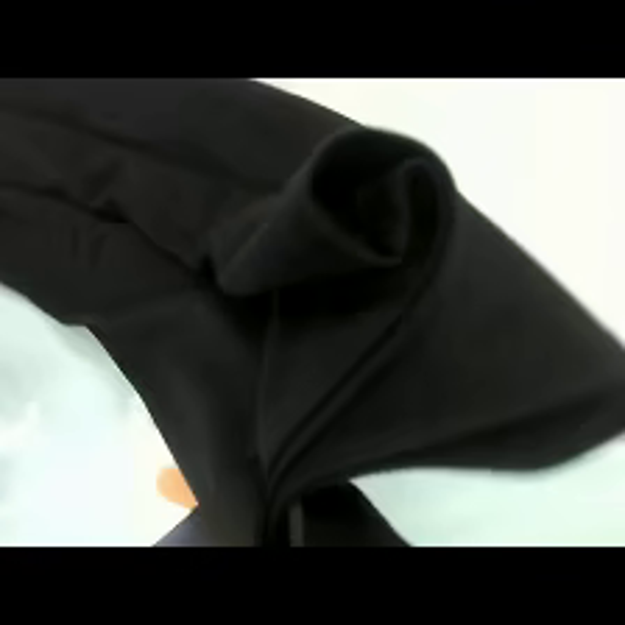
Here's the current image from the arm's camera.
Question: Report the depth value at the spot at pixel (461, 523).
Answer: It's 36.6 centimetres away.

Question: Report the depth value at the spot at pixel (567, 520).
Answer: It's 34.2 centimetres away.

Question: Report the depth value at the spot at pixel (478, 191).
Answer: It's 32.9 centimetres away.

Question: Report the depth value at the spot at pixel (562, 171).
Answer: It's 31.2 centimetres away.

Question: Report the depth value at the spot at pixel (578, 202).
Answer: It's 31.2 centimetres away.

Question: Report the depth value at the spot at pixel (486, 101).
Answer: It's 32.1 centimetres away.

